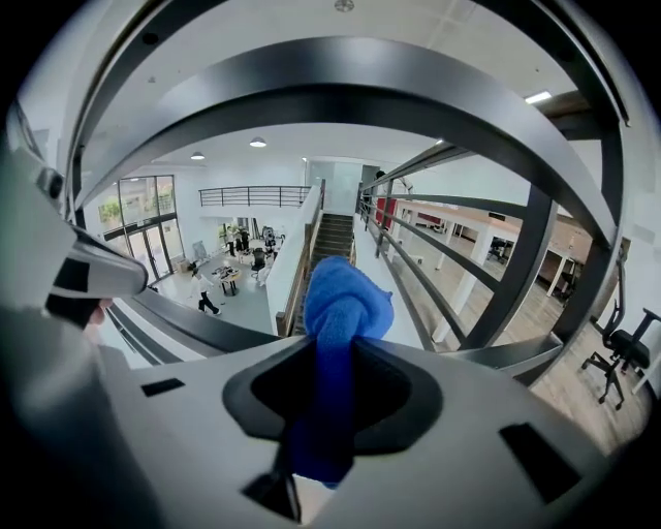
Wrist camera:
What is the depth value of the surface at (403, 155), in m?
4.774 m

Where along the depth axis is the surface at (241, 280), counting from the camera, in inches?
229.1 in

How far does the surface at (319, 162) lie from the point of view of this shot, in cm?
680.5 cm

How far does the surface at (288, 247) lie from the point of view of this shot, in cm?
314.8 cm

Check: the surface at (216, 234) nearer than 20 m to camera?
yes

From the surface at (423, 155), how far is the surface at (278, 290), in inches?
114.0 in

